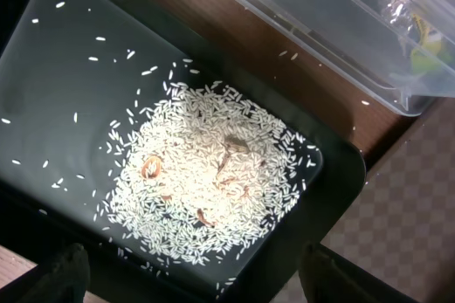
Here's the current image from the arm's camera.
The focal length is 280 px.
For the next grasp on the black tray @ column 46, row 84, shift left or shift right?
left
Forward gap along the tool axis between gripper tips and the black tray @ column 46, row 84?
~13.7 cm
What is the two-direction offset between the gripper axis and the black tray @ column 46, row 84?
left 10.5 cm, up 3.0 cm
